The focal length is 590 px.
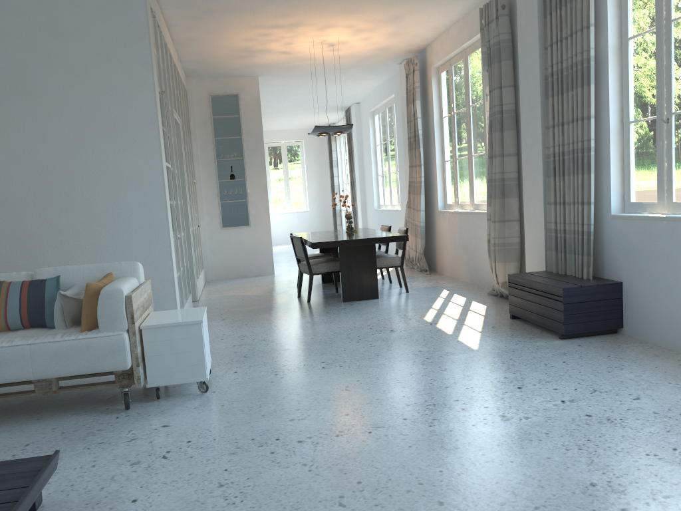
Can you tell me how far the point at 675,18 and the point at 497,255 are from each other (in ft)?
8.89

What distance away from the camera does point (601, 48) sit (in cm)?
452

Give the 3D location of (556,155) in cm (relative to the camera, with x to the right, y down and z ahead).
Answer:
(185, -92, 506)

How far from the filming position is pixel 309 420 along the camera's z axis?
3.22 metres

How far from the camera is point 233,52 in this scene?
7.94m

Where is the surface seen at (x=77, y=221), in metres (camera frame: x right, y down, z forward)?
(-2.22, -0.35, 4.97)

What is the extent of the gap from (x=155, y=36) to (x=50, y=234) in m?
2.05

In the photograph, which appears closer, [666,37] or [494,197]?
[666,37]

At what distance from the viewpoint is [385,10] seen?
656cm

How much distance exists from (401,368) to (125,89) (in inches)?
127

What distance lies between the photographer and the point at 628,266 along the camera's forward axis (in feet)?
14.5

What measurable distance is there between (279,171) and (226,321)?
11329 millimetres

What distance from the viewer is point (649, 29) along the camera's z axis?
4.14 meters

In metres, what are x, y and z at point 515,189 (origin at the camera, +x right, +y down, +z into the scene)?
(1.76, -0.74, 5.91)

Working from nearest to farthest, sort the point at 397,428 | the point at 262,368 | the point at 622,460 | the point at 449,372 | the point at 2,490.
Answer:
1. the point at 2,490
2. the point at 622,460
3. the point at 397,428
4. the point at 449,372
5. the point at 262,368

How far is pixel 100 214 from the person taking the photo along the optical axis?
499 cm

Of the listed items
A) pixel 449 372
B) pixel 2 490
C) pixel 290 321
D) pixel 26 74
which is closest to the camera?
pixel 2 490

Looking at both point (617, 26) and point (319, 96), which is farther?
point (319, 96)

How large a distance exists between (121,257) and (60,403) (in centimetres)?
157

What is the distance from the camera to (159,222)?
5084 millimetres

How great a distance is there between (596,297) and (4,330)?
4181 millimetres

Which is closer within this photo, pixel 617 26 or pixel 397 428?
pixel 397 428

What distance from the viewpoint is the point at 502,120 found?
19.4 feet
